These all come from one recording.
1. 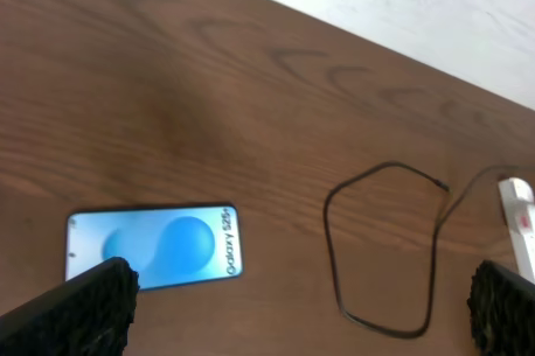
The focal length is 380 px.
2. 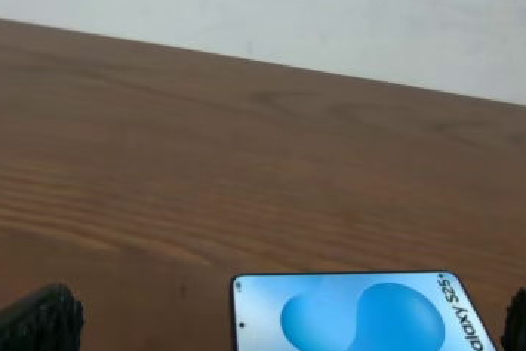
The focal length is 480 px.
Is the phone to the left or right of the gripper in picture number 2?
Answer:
Right
